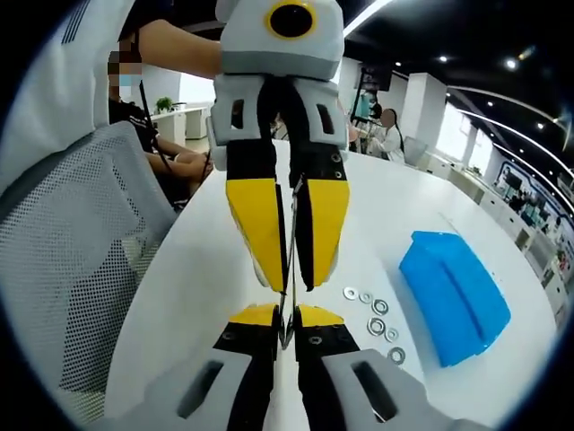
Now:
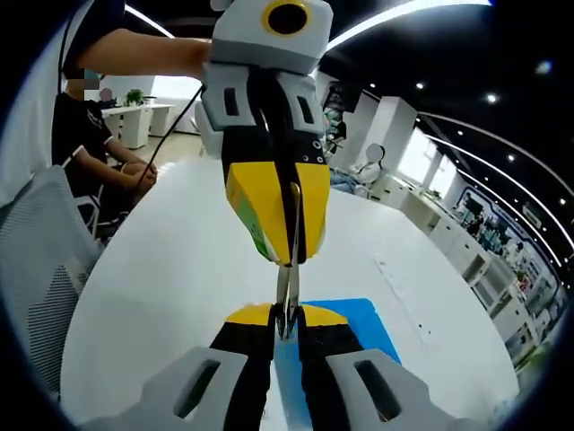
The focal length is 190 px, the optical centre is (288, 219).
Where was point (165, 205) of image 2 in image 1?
hidden
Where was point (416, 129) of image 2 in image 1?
[448, 104]
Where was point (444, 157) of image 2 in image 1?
[479, 131]
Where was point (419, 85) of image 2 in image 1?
[442, 58]
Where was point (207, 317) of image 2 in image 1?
hidden
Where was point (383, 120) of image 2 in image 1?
[415, 98]
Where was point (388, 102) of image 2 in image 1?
[417, 79]
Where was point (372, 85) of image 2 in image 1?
[398, 64]
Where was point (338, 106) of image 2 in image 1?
[372, 86]
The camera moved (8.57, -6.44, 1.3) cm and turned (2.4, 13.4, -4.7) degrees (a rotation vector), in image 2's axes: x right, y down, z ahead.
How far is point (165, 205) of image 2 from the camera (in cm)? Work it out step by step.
Same point in image 1: hidden, so can't triangulate
Depth ~ 34.5 cm
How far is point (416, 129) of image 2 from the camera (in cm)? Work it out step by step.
Same point in image 1: (448, 104)
Lens distortion: too large to triangulate
Depth ~ 381.7 cm
